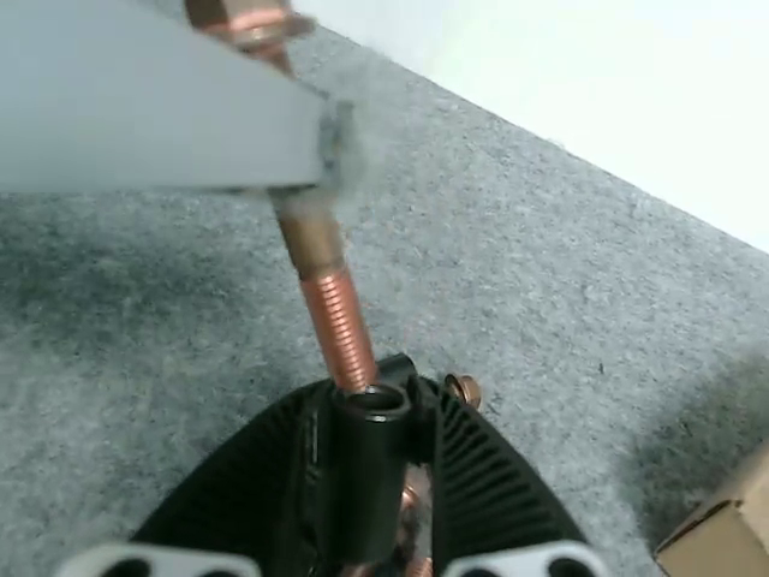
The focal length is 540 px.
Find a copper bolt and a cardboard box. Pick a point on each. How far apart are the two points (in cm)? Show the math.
Copper bolt: pixel (469, 390), depth: about 23.1 cm
Cardboard box: pixel (722, 541), depth: about 17.4 cm
Gap in the image plane: about 8.3 cm
Depth gap = 23.1 - 17.4 = 5.7 cm
Total distance = sqrt(gap in the image plane^2 + depth gap^2) = sqrt(8.3^2 + 5.7^2) = 10.1 cm
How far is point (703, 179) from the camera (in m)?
0.41
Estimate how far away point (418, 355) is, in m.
0.26
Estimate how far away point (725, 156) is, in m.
0.39
